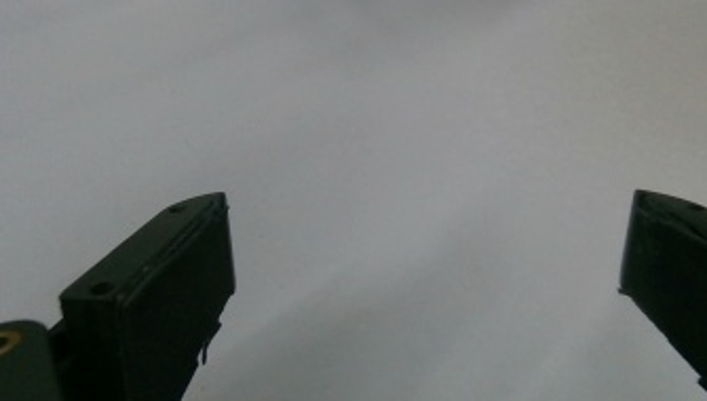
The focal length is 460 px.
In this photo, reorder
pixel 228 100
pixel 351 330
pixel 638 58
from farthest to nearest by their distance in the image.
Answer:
pixel 638 58, pixel 228 100, pixel 351 330

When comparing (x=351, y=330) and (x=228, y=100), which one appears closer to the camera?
(x=351, y=330)

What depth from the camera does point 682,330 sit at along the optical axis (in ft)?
0.249

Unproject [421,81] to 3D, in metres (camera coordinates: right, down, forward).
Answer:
(0.029, -0.051, 0.193)

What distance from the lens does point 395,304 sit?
137 millimetres

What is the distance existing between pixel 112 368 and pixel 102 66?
164 millimetres

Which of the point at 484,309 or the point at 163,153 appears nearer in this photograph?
the point at 484,309

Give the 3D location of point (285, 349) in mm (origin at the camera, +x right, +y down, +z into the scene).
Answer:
(-18, 41, 129)

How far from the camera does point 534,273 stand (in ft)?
0.471

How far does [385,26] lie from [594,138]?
0.106m

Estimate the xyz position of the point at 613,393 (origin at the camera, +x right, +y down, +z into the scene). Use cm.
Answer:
(7.2, 5.4, 12.4)

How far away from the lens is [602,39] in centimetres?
21.6

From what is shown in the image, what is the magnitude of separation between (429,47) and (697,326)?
16.3cm

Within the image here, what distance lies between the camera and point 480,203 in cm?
15.8

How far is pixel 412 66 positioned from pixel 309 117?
0.054 meters

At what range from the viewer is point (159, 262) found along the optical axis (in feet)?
0.237

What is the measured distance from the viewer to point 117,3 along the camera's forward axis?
21.4cm

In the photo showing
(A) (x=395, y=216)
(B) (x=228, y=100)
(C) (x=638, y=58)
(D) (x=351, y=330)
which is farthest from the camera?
(C) (x=638, y=58)

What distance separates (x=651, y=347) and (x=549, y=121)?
3.62 inches

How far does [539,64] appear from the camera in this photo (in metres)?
0.203

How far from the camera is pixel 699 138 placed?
7.09 inches

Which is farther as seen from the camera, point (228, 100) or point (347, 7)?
point (347, 7)

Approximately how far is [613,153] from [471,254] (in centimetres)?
7.8
